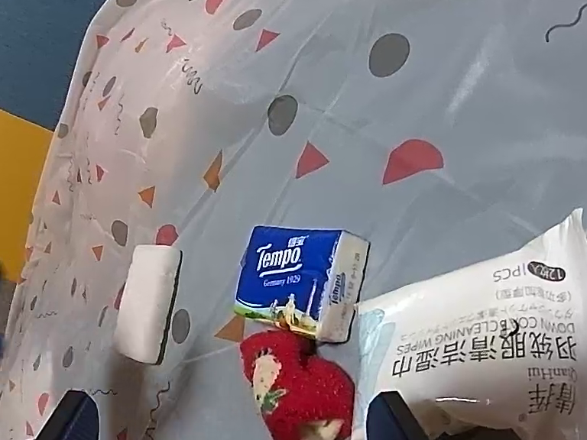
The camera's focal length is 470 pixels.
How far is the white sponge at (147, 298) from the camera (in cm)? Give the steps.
Actual span ≈ 10.9 cm
Edges: (135, 360), (158, 244)
Span in the image = √((158 - 135)² + (360 - 244)²) = 118 px
Distance = focal length · actual span / span in the image = 470 · 10.9 / 118 = 43.4 cm
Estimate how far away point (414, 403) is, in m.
0.150
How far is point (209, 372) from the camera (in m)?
0.328
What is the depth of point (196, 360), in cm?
34.7
